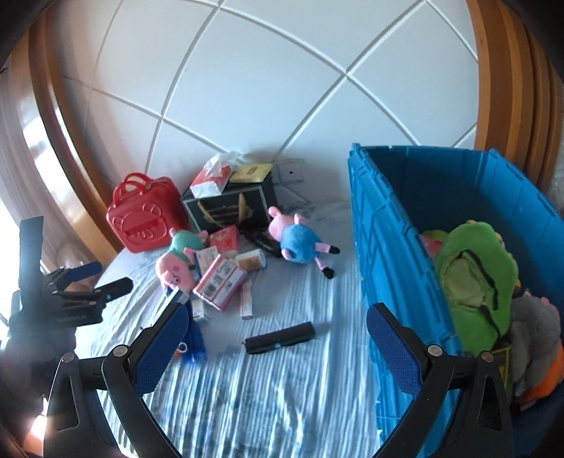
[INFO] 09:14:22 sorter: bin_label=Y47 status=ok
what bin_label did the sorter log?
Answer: Y47
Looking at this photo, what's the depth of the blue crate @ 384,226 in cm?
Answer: 23
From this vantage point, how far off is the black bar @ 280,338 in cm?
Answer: 42
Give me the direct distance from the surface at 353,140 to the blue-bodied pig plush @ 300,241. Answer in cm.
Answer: 36
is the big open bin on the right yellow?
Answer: no, it's blue
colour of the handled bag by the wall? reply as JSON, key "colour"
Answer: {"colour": "red"}
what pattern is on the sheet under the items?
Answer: stripes
